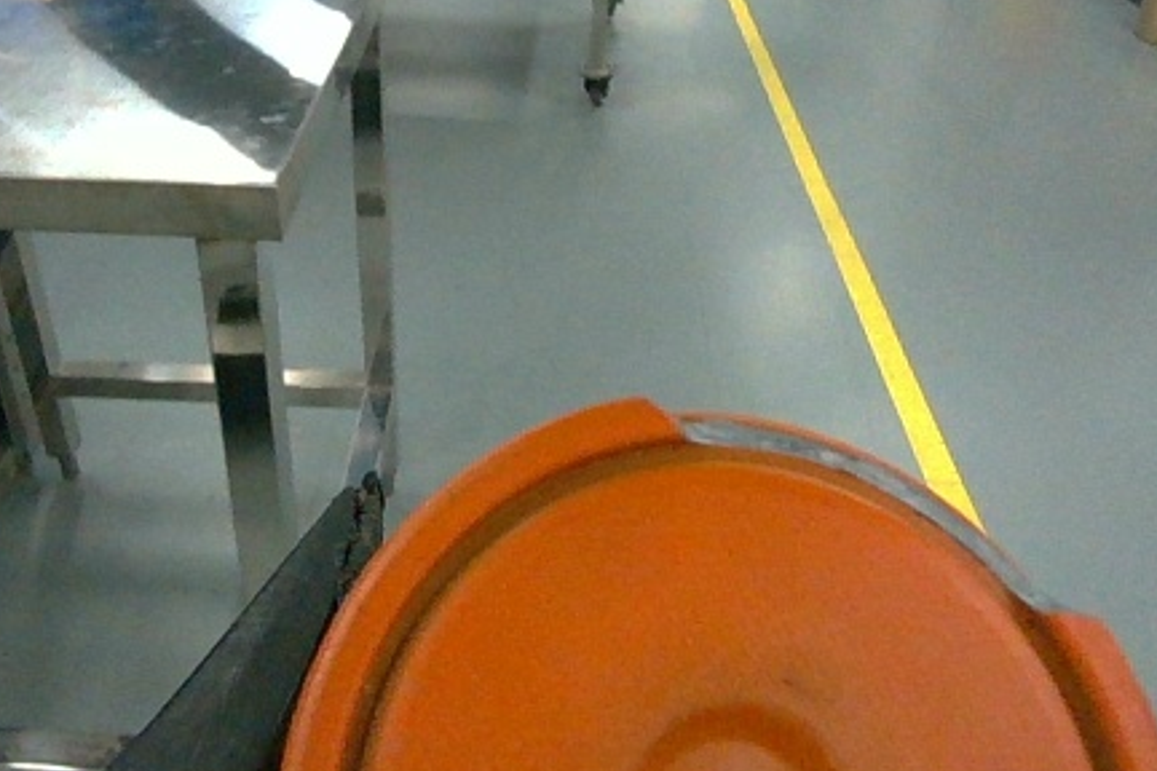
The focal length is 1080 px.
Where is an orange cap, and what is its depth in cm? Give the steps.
Position in the image: (686, 638)
Edge pixels: (322, 645), (1118, 645)
Size in the image = 1118 - 322 = 796 px
True size ~ 5.1 cm
Distance from the camera = focal length * true size / size in the image = 1080 * 5.1 / 796 = 6.9 cm
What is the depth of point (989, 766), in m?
0.066
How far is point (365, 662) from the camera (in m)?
0.066
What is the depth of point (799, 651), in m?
0.068
